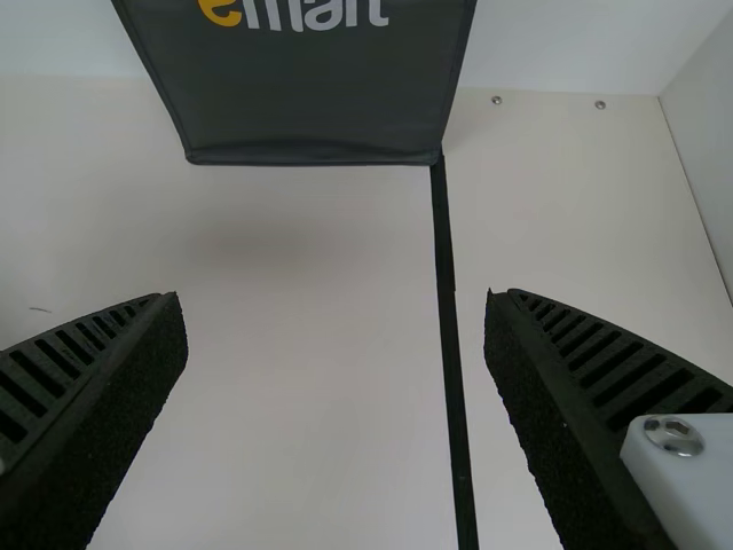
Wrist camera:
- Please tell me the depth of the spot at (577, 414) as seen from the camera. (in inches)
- 2.9in
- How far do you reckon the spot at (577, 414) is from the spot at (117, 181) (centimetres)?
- 55.7cm
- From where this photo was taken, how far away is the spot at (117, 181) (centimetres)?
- 51.0cm
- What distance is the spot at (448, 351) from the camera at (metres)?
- 0.445m
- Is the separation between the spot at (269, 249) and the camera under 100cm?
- yes
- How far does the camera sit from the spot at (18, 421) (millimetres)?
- 70mm
